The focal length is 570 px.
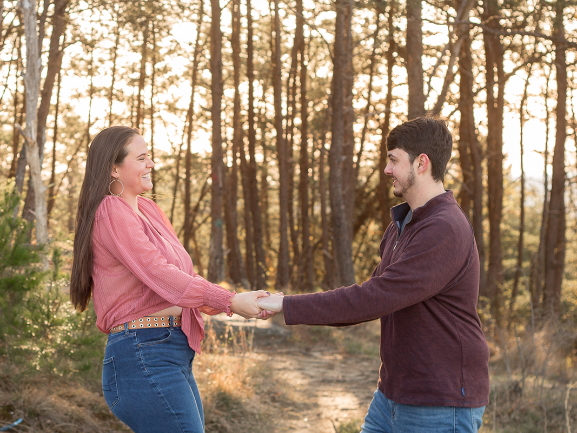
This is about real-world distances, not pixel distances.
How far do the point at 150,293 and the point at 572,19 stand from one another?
10282mm

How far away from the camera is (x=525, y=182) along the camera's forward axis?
65.5 ft

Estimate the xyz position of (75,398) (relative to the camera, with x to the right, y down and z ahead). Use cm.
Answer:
(-186, 159, 499)

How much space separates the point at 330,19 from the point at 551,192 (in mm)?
9052

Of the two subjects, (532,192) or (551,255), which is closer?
(551,255)

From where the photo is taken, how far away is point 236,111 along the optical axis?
1783 centimetres

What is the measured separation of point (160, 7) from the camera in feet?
46.0

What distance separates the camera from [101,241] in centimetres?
236

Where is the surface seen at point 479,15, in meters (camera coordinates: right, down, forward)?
(4.58, -4.81, 13.79)

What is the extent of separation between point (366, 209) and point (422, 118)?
64.2 ft

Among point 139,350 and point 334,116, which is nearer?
point 139,350

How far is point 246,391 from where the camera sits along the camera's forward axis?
615 cm

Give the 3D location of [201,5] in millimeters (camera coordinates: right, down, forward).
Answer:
(-2652, -6454, 17521)

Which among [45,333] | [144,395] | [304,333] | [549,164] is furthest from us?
[549,164]

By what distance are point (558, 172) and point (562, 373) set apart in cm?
909

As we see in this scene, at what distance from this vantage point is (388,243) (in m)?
2.71

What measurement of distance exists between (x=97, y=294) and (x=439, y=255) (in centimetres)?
141

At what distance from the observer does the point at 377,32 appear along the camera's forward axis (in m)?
14.7

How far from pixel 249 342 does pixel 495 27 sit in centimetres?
935

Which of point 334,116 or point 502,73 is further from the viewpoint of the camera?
point 502,73

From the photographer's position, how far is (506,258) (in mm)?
36704

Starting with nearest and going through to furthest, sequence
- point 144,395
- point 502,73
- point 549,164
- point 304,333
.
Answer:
1. point 144,395
2. point 304,333
3. point 502,73
4. point 549,164

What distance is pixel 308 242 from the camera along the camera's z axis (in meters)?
20.2
